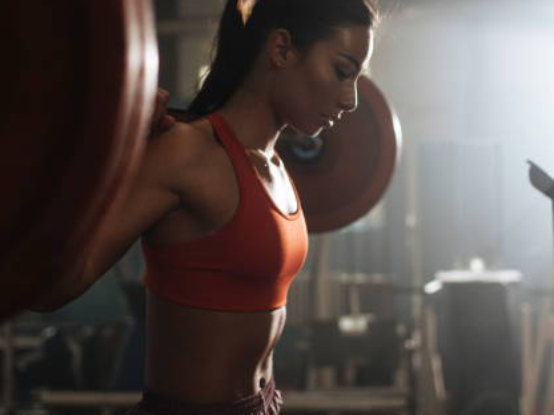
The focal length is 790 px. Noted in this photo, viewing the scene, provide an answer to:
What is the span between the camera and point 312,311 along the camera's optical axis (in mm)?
4253

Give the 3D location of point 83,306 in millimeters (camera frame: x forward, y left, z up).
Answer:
(5529, 1340, -686)

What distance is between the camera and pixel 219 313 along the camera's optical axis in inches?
39.3

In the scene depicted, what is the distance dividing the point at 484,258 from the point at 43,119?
5318 mm

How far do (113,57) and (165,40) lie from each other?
20.1ft

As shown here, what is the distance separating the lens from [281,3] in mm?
1110

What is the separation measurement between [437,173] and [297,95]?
4687 mm

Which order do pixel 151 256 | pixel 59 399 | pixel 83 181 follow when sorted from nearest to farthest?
1. pixel 83 181
2. pixel 151 256
3. pixel 59 399

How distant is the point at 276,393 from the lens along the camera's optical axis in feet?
3.80

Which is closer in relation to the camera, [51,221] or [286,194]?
[51,221]

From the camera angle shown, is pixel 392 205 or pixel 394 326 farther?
pixel 392 205

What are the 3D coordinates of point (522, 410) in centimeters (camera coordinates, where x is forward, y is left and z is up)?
(354, -111, -92)

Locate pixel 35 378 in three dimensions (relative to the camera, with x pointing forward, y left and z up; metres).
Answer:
(4.86, 1.46, -1.04)

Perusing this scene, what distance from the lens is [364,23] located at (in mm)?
1111

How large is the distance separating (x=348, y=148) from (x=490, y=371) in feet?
6.99

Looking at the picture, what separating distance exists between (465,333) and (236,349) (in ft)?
8.68

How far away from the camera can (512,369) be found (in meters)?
3.37

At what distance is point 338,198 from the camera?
1511 mm

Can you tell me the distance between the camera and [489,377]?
3355 mm

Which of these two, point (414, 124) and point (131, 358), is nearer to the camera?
point (131, 358)

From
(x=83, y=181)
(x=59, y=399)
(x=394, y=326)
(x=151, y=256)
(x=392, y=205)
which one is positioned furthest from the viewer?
(x=392, y=205)

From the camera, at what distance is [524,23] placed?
6177 mm

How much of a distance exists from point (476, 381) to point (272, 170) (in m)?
2.53
